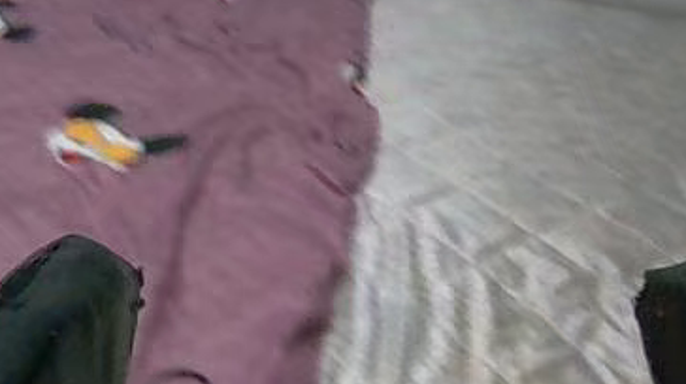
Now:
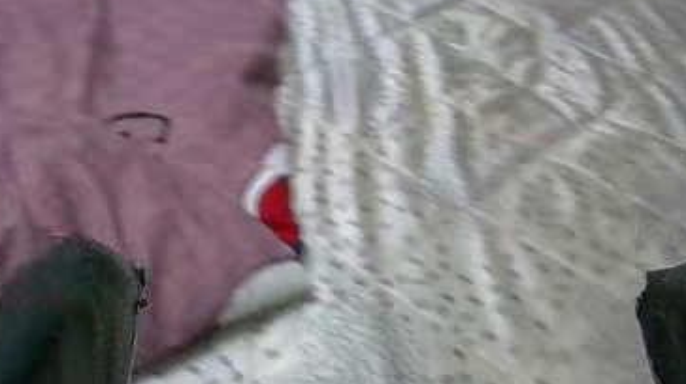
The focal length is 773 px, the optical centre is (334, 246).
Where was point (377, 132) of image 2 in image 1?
out of view
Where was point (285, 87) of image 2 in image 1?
[335, 335]
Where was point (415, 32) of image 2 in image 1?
[473, 275]
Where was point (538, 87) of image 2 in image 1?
[588, 349]
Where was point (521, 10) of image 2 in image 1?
[584, 251]
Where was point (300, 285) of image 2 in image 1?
out of view
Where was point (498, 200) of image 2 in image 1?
out of view
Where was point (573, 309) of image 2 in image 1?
out of view
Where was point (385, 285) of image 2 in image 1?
out of view
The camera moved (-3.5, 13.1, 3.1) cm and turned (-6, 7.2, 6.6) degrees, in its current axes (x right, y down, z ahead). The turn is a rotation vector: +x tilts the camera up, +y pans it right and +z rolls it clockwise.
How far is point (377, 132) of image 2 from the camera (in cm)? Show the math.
Match in image 1: out of view, so can't triangulate
Depth ≈ 55.4 cm
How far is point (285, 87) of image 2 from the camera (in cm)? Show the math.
Match in image 1: (335, 335)
Lens distortion: small
Without the rotation = (335, 335) rotated by (6, -7.2, -6.6) degrees = (243, 259)
Shift in y = 259 - 87 = 172 px
Pixels from centre = 259 - 246 = 13 px
Depth = (focal length * move down - pixels from centre * move ahead) / shift = (773 * 13.1 - 13 * 3.1) / 172 = (10126.3 - 40.3) / 172 = 10086 / 172 = 58.6 cm
